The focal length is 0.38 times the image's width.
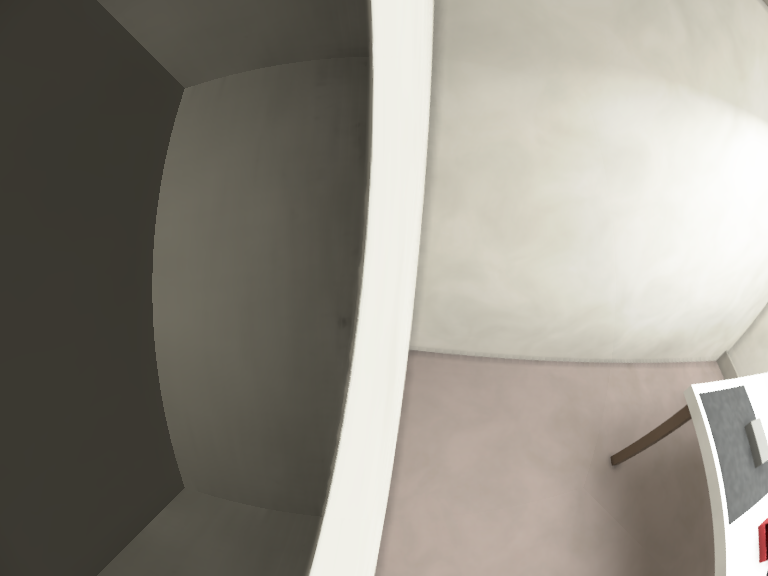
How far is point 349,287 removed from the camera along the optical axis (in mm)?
461

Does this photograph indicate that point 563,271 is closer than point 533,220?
No

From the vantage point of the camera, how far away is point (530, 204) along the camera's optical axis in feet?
3.471

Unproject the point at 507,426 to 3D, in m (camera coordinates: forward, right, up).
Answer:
(1.407, 0.681, -0.764)

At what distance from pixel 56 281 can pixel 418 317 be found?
1.586 metres

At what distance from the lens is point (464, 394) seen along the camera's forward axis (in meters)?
1.573

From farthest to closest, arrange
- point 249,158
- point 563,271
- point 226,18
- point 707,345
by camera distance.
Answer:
point 707,345 → point 563,271 → point 249,158 → point 226,18

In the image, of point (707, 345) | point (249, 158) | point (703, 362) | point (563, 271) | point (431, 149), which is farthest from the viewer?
point (703, 362)

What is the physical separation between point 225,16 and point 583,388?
7.029 ft

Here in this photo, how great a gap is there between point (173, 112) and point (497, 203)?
116.8 cm

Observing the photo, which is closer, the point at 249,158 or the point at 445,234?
the point at 249,158

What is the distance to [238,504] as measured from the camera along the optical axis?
0.153 meters

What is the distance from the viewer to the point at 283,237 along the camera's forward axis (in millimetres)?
215

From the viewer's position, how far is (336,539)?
0.059 ft

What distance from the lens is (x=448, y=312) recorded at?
60.63 inches

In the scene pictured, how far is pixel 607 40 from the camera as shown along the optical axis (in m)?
0.543

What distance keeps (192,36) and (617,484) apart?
209.7cm

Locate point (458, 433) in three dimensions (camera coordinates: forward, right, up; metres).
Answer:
(1.399, 0.394, -0.770)

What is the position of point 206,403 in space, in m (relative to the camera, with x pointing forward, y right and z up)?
(0.132, -0.097, -0.063)

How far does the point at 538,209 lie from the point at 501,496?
1351 millimetres

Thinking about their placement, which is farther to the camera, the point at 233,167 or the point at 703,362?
the point at 703,362

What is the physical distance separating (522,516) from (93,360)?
1.649 m

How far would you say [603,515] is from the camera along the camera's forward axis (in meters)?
0.920
